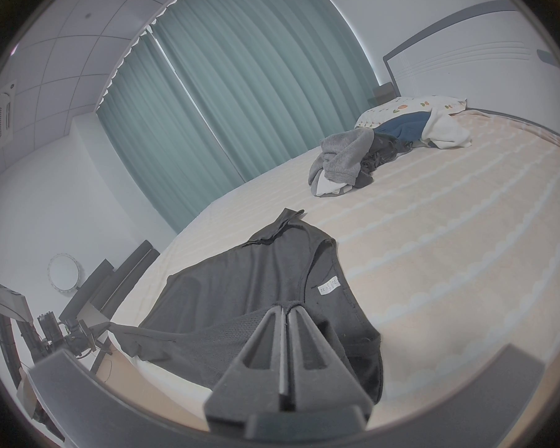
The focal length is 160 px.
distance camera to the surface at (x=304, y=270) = 0.26m
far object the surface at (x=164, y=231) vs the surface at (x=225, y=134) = the surface at (x=164, y=231)
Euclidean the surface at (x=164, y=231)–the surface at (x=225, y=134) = 1.85m
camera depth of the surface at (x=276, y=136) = 1.45m
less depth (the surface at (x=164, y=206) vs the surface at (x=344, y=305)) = the surface at (x=344, y=305)
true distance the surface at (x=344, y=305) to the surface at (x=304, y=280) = 0.08m
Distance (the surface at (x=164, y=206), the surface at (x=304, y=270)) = 2.69m
